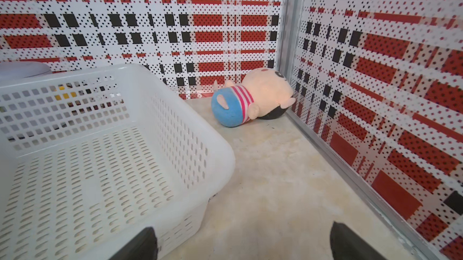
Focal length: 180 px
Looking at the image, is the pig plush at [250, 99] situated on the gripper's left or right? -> Right.
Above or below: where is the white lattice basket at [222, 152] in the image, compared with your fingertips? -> Above.
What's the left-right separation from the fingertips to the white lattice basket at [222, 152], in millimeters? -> 19 millimeters to the left.
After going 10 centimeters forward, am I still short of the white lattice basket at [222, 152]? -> No.
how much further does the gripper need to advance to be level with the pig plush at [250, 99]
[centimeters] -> Roughly 28.6 centimeters.
